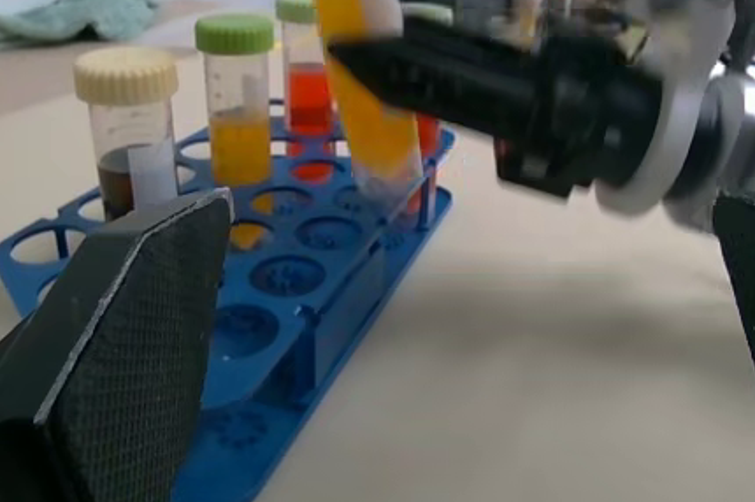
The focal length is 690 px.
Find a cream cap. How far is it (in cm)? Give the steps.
Position in the image: (116, 74)
Endpoints: (74, 77), (176, 77)
Span in the image = 176 - 74 = 102 px
Actual span ≈ 3.3 cm
Distance = focal length * actual span / span in the image = 690 * 3.3 / 102 = 22.3 cm
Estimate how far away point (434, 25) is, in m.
0.266
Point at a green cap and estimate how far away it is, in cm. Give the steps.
Position in the image: (222, 34)
Endpoints: (195, 35), (273, 35)
Span in the image = 273 - 195 = 78 px
Actual span ≈ 3.3 cm
Distance = focal length * actual span / span in the image = 690 * 3.3 / 78 = 29.2 cm
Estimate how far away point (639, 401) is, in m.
0.263
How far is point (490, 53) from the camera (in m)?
0.257
